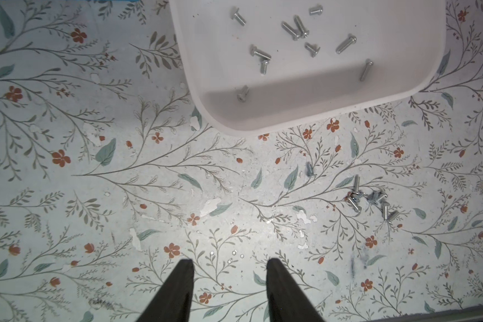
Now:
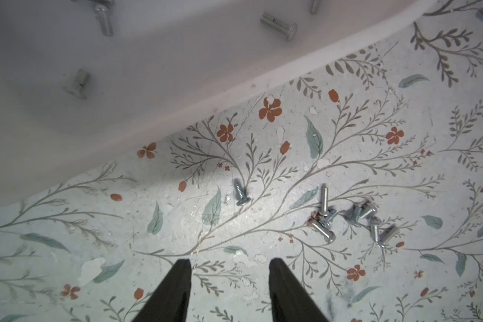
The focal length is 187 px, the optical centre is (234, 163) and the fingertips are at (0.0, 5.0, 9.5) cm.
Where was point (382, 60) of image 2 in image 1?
[393, 110]
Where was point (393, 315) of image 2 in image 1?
[393, 282]
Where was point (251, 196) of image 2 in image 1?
[315, 174]
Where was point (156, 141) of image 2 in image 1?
[270, 132]
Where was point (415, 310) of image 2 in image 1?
[408, 280]
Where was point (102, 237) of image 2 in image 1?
[224, 184]
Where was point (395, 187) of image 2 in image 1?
[398, 185]
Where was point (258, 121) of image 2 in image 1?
[325, 130]
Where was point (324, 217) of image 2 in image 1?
[356, 195]
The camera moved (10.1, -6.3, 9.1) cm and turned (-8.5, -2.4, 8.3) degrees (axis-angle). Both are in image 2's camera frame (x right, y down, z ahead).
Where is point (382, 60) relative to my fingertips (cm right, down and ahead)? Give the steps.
Same point in image 1: (393, 110)
Lens distortion: small
Without the rotation = (393, 110) rotated by (8.5, 2.4, -8.3) degrees = (406, 50)
Disparity in x = 406 - 382 = 24 px
Pixels from centre = 406 - 234 = 172 px
Depth = (focal length * move right - pixels from centre * move ahead) / disparity = (187 * 10.1 - 172 * 9.1) / 24 = (1888.7 - 1565.2) / 24 = 323.5 / 24 = 13.5 cm
Right of the camera: about 10.8 cm
Down from the camera: about -7.0 cm
From the fingertips = (right, down, depth) - fingertips = (10.8, -7.0, 13.5) - (0.0, 5.0, 9.5) = (10.8, -12.0, 4.0) cm
Between the fingers? no
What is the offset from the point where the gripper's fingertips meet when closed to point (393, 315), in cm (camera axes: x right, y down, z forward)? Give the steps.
Same point in image 1: (393, 282)
Lens distortion: small
Without the rotation = (393, 282) rotated by (8.5, 2.4, -8.3) degrees = (408, 227)
Disparity in y = 227 - 315 = -88 px
Pixels from centre = 227 - 163 = 64 px
Depth = (focal length * move down - pixels from centre * move ahead) / disparity = (187 * (-6.3) - 64 * 9.1) / (-88) = (-1178.1 - 582.4) / (-88) = -1760.5 / (-88) = 20.0 cm
Right of the camera: about 17.2 cm
Down from the camera: about 15.3 cm
From the fingertips = (right, down, depth) - fingertips = (17.2, 15.3, 20.0) - (0.0, 5.0, 9.5) = (17.2, 10.3, 10.5) cm
Between the fingers? no
